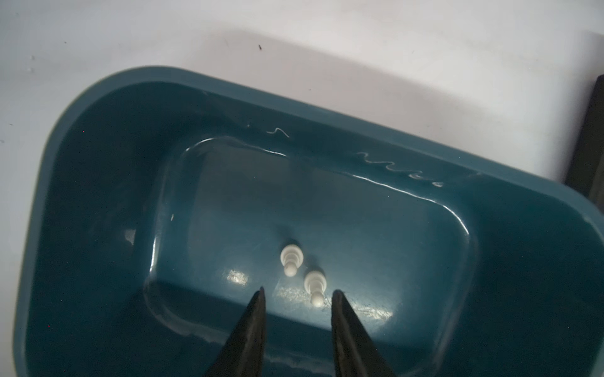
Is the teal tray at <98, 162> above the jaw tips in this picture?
yes
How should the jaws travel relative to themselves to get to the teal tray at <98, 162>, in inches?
left: 3.7 inches; up: 2.0 inches; forward: 1.3 inches
